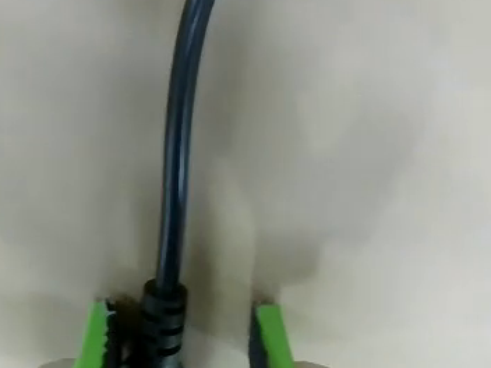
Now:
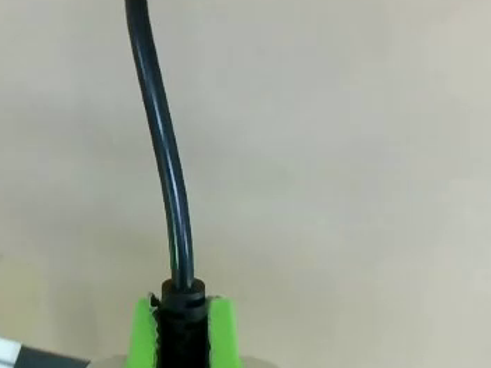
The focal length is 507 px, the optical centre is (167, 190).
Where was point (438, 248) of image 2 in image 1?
out of view
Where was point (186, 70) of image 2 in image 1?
out of view
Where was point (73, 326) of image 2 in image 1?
out of view
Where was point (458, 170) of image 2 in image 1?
out of view
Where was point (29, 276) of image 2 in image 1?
out of view
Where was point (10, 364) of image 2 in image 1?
out of view
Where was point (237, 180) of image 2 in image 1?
out of view
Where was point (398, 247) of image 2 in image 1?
out of view
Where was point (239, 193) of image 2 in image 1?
out of view
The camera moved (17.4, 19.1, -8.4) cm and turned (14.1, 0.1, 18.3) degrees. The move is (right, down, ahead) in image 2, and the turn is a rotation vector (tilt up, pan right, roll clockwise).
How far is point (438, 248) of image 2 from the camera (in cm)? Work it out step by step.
Same point in image 1: out of view, so can't triangulate
Depth ~ 25.4 cm
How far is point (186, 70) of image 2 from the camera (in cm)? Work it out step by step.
Same point in image 1: out of view, so can't triangulate
Depth ~ 23.7 cm
